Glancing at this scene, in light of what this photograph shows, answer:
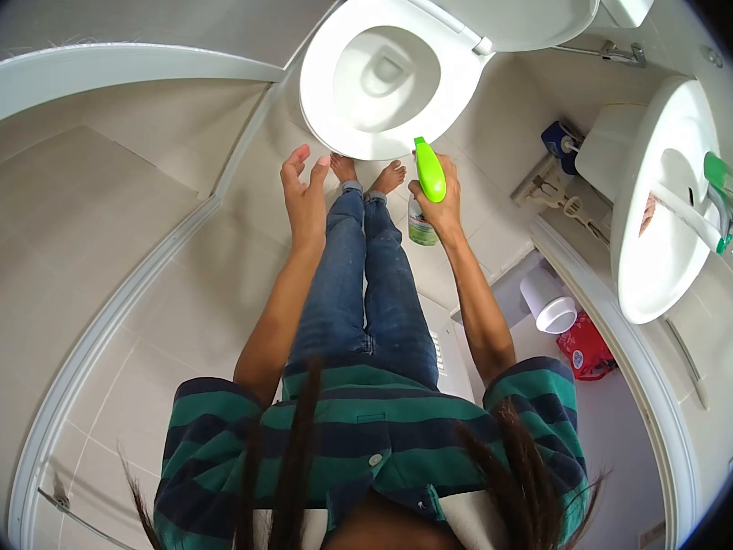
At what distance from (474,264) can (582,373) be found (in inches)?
55.94

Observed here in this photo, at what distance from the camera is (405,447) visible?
0.201 meters

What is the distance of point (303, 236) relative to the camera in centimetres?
31.5

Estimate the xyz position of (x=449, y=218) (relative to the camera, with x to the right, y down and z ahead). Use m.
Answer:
(0.119, -0.080, 0.383)

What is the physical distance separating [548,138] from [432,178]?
0.830 metres

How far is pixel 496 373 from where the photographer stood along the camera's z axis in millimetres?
356

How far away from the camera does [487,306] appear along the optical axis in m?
0.370

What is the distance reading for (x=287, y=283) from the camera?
0.318 m

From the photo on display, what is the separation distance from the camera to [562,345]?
4.713ft

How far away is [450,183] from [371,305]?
0.336 metres

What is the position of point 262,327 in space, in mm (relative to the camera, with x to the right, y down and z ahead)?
(-128, 66, 328)

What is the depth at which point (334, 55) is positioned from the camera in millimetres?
455

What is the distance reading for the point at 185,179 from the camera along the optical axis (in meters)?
0.912

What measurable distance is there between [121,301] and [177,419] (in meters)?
0.497

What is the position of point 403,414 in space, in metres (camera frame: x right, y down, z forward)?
(0.036, 0.130, 0.239)

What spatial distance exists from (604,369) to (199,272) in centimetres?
197.5

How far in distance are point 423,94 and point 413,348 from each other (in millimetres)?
650

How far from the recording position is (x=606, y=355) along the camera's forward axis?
1.038m
